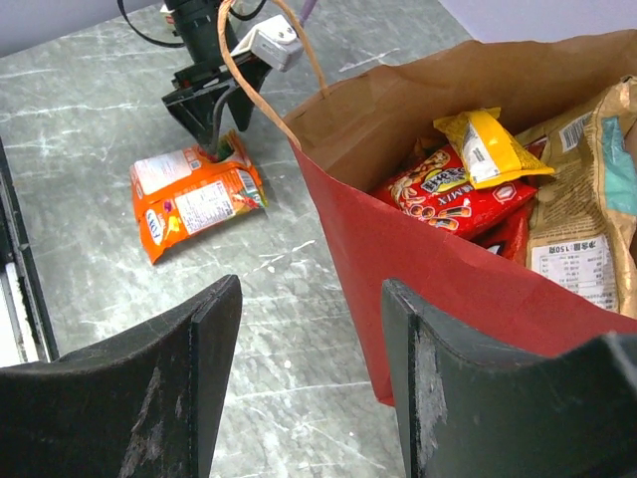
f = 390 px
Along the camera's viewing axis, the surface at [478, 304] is 24.7 cm out.
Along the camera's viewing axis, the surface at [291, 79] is 58.6 cm out.
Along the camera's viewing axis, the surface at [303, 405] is 41.6 cm out.
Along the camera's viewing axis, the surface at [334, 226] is 29.1 cm out.
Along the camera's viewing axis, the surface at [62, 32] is 63.1 cm out.
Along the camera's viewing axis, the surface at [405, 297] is 11.7 cm out.
